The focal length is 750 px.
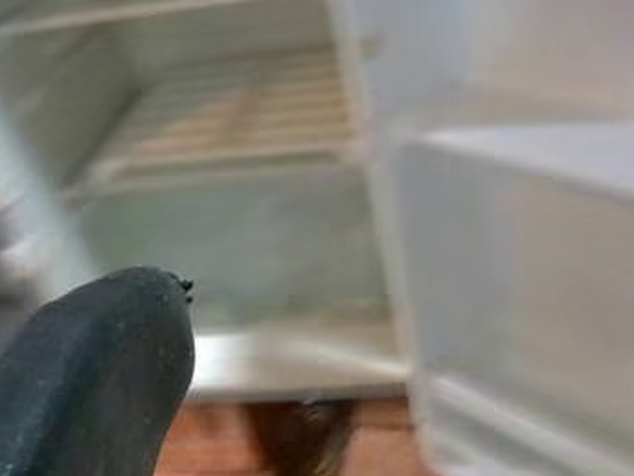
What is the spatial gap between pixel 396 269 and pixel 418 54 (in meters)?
0.158

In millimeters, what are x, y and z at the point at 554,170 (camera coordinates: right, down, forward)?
(128, -37, 401)

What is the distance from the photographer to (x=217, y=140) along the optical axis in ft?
2.680

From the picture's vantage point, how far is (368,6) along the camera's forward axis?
435 millimetres

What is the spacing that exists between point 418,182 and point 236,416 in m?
0.515

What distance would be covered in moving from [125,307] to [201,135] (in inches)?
30.08

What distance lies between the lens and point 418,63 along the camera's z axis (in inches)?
18.22

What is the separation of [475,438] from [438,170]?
0.241m

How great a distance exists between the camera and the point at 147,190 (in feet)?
2.692

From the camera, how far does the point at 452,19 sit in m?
0.463

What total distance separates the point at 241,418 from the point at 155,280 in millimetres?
851

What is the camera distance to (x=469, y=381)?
58.2cm

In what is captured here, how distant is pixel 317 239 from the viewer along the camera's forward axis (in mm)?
836

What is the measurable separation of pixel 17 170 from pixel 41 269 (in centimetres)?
10.4

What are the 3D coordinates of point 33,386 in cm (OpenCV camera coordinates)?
(-2.5, 1.3, 6.8)

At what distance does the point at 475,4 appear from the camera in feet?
1.496

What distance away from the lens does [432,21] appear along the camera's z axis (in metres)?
0.457

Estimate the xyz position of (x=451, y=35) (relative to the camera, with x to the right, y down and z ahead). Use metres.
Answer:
(0.083, -0.125, 0.466)
